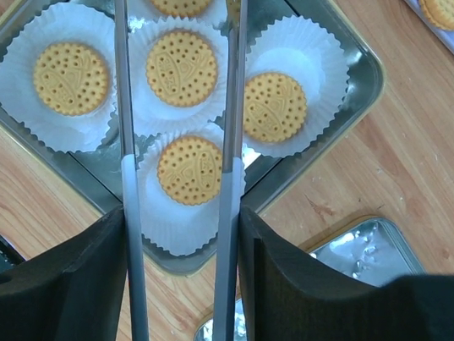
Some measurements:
If this photo were mirrored left to right, would the paper liner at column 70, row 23 end up on the left half?
A. no
B. yes
A
Coming at the paper liner from the side opposite the gripper: is that from the left or right in the image?
A. left
B. right
A
Swiping the cookie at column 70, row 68 toward the gripper: right or left, from the camera's view?
A. right
B. left
A
In standard image coordinates, is the x value of the cookie greater than half the image width?
A. yes
B. no
B
